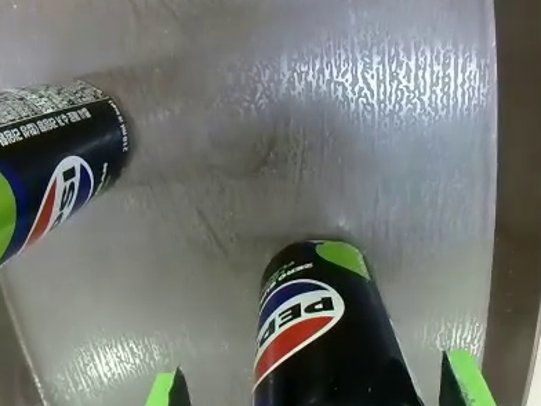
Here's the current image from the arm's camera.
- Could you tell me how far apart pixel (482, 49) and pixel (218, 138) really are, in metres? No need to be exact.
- about 0.12 metres
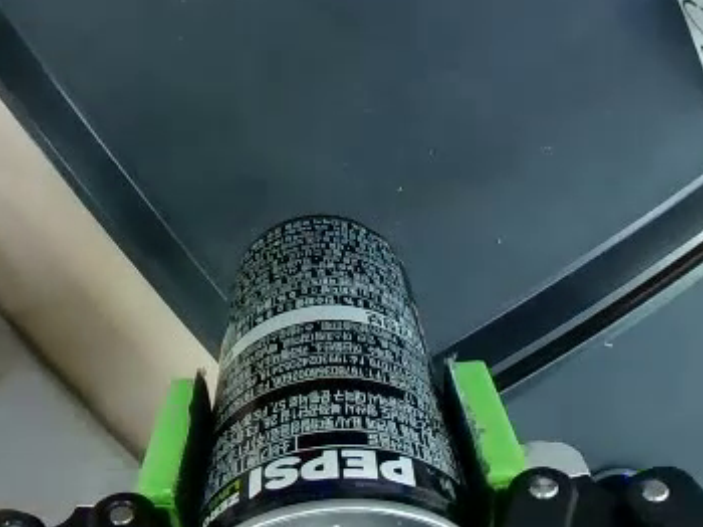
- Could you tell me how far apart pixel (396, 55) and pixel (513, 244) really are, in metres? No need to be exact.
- about 0.08 metres
